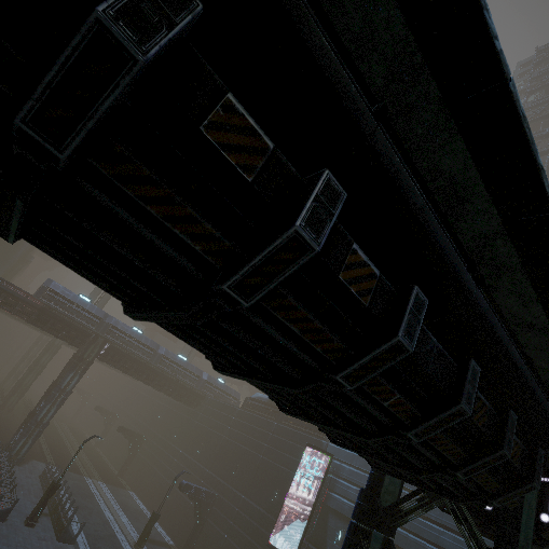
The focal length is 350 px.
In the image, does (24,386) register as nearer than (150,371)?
No

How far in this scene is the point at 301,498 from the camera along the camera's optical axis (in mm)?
23056

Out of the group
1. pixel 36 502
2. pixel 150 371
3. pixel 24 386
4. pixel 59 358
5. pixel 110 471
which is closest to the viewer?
pixel 36 502

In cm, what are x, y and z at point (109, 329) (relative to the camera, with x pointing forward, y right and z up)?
(3351, -1570, -545)

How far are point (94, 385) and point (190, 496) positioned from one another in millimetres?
51498

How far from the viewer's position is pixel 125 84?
1.69 m

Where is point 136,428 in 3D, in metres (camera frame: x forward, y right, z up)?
(45.54, -18.20, -20.68)

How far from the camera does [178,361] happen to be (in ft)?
122

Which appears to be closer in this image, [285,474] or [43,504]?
[43,504]

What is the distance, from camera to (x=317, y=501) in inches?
848

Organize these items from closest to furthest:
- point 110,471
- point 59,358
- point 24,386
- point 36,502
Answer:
point 36,502 → point 110,471 → point 24,386 → point 59,358

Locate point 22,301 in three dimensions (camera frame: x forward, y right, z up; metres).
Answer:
(30.00, -21.19, -2.45)

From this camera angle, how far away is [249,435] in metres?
30.4

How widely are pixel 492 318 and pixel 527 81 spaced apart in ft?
228

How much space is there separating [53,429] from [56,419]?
9.64 meters

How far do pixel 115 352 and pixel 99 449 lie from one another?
83.4 feet

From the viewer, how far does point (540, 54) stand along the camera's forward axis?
201 ft

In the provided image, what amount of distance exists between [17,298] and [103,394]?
39232 mm

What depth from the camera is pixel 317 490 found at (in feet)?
73.5

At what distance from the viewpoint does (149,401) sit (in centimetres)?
4779

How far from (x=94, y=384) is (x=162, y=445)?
3886 cm

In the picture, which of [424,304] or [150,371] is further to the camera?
[150,371]

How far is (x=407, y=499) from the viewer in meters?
6.58
